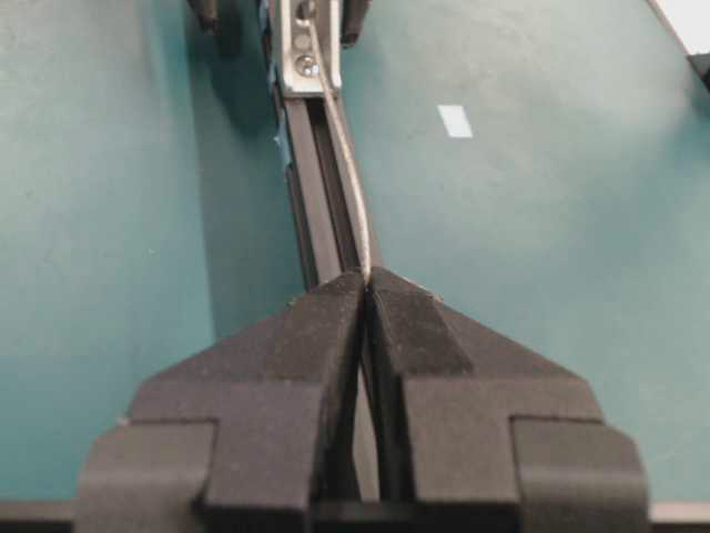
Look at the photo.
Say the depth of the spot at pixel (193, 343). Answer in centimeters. Depth: 21 centimetres.
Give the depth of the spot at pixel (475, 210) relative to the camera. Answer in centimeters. Roughly 26 centimetres from the viewpoint.
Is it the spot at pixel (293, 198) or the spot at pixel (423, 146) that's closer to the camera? The spot at pixel (293, 198) is nearer the lens.
